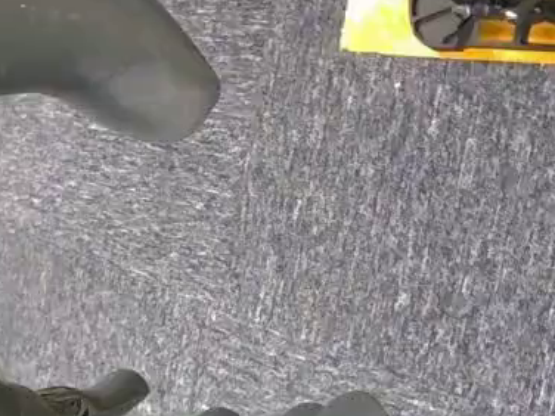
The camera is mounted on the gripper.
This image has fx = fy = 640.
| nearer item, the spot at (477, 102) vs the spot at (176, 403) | The spot at (477, 102). |
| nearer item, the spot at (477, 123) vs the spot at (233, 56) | The spot at (477, 123). |
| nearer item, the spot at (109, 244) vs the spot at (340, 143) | The spot at (340, 143). |
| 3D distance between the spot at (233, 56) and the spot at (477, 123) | 25.9cm. |
